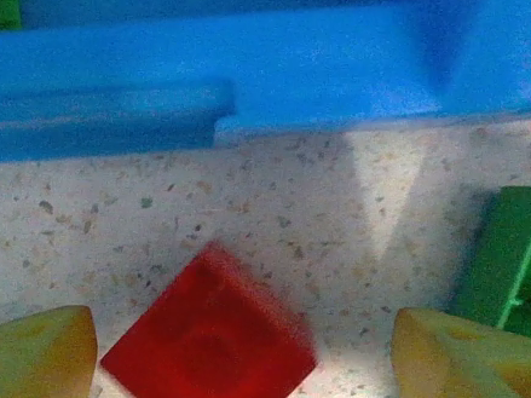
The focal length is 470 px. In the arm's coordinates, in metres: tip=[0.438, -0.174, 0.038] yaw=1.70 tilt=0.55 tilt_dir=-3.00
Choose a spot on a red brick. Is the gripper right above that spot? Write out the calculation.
Red brick: pixel (207, 349)
Spot straight below the gripper: (240, 333)
Error right in the picture ≈ -0.006 m
Error up in the picture ≈ -0.002 m
Picture right, in the arm's axes = (cos(yaw), sin(yaw)) = (cos(1.70), sin(1.70)) = (-0.129, 0.992)
Picture up, in the arm's axes = (-sin(yaw), cos(yaw)) = (-0.992, -0.129)
Move = error right × picture right + error up × picture up = -0.006 × (-0.129, 0.992) + (-0.002) × (-0.992, -0.129) = (0.003, -0.006) m
Goal = tip + move = (0.438, -0.174) + (0.003, -0.006) = (0.441, -0.180) m
Distance to move = √(0.003² + (-0.006)²) = 0.007 m
Lined up (within 0.02 m)? 0.007 < 0.02, so yes
